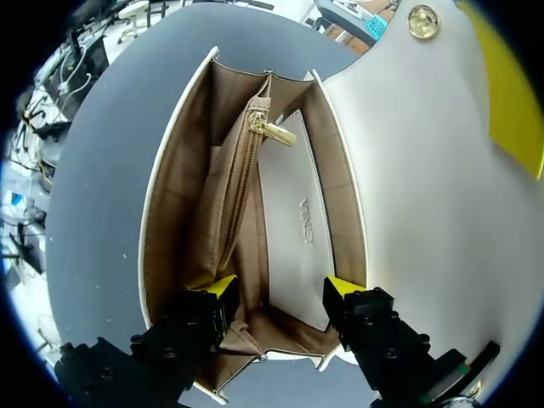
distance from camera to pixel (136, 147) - 14 cm
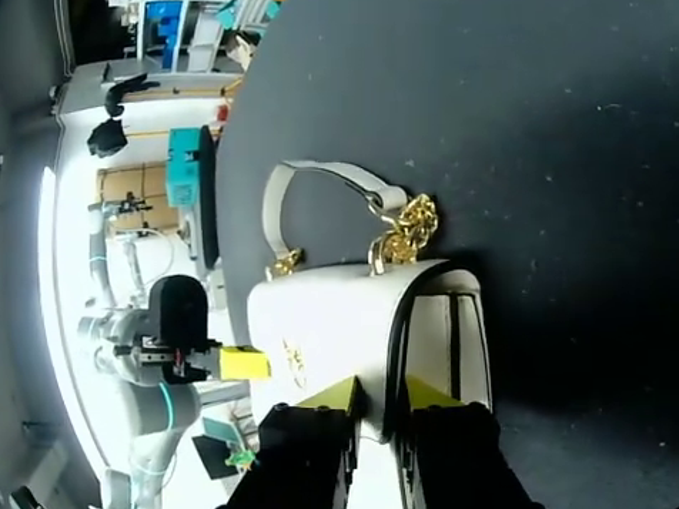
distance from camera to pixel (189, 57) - 261 cm
